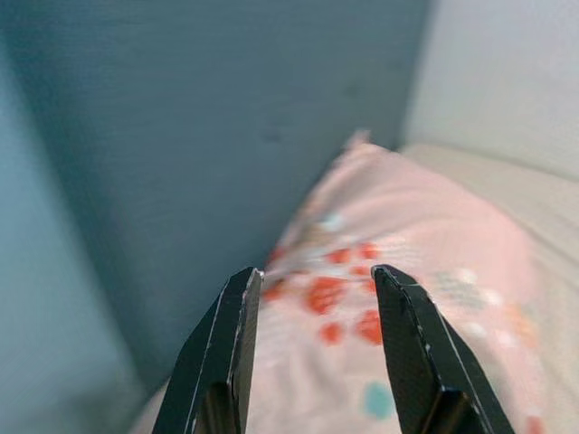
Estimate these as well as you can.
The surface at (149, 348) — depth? In camera coordinates, the surface at (149, 348) has a depth of 16.0 inches.
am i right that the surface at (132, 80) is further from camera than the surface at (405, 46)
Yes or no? no
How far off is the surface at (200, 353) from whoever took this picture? The camera is separated from the surface at (200, 353) by 2.9 inches.
